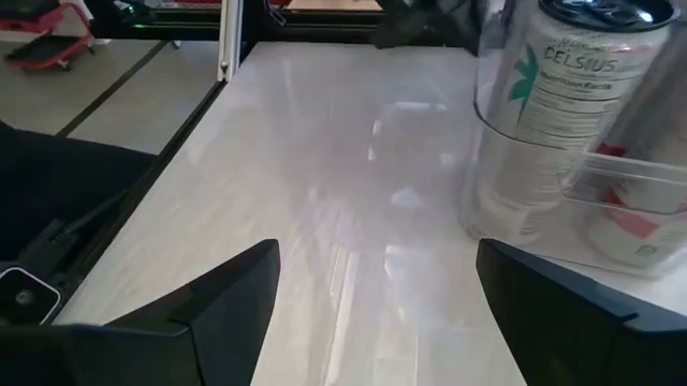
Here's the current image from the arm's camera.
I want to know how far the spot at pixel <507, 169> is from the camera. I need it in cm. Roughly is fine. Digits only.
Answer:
22
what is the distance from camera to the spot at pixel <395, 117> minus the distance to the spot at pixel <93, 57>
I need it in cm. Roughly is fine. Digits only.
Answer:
-180
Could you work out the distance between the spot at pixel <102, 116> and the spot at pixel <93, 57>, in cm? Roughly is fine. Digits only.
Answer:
74
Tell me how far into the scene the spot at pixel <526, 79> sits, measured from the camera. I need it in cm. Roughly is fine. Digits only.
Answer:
18
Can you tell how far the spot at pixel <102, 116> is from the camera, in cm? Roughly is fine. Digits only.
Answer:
174
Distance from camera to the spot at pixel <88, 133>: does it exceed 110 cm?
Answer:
Yes.
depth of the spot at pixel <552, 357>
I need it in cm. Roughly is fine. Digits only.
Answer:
7
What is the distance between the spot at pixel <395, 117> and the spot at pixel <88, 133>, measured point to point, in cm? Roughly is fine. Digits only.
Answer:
184
